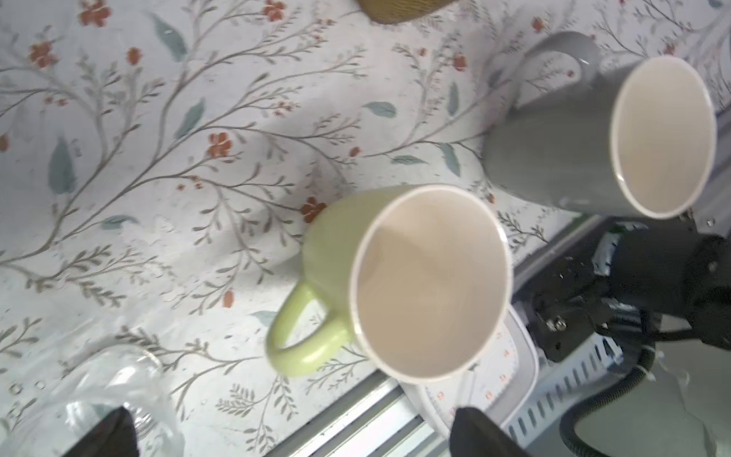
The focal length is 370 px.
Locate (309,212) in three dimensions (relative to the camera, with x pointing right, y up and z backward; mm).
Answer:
(-40, 11, -249)

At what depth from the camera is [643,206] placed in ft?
0.765

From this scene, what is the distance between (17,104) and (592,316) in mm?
440

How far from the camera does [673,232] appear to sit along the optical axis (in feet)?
1.109

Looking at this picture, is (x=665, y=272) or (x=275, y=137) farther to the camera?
(x=665, y=272)

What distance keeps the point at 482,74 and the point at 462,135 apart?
0.048 m

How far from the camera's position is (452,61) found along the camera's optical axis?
29.2 cm

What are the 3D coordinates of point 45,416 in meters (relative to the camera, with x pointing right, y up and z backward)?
(-0.181, -0.101, -0.185)

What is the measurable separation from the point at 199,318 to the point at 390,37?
22.2 centimetres

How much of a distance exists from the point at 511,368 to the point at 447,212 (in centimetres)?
16.6

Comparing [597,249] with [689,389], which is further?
[689,389]

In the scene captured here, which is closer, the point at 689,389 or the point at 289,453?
the point at 289,453

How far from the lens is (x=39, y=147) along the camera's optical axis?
17.5 centimetres

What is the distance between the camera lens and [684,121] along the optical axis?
249mm

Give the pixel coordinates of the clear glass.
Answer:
(160, 450)

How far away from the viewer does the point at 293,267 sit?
0.812 ft

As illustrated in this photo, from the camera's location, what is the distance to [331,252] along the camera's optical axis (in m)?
0.177

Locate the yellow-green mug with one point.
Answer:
(334, 244)

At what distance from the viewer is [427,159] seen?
28.8 cm
